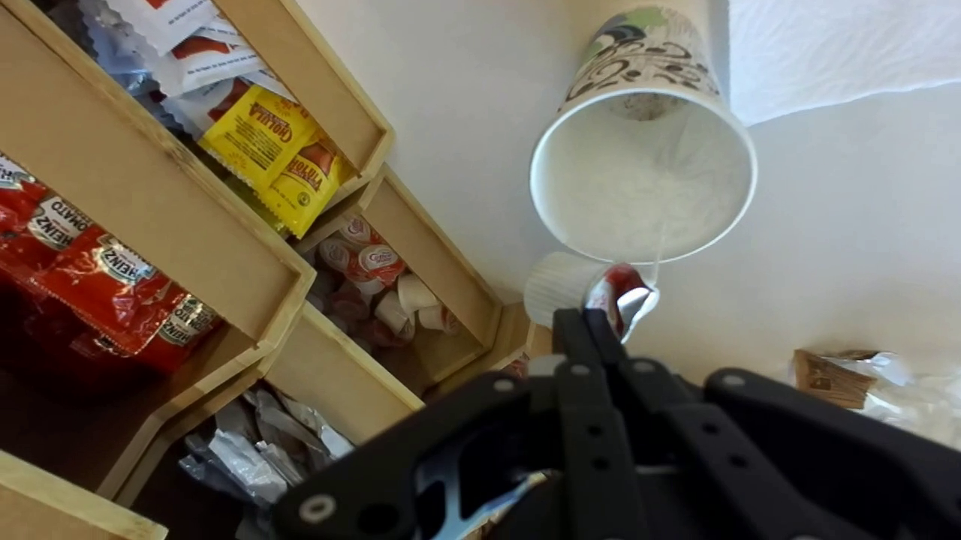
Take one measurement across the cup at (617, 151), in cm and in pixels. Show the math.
Actual span: about 8.2 cm
Edge pixels: (530, 193), (723, 100)
Apparent span = sqrt((723 - 530)^2 + (193 - 100)^2) = 214 px
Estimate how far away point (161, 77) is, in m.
0.263
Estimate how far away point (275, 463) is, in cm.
31.5
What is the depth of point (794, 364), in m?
0.457
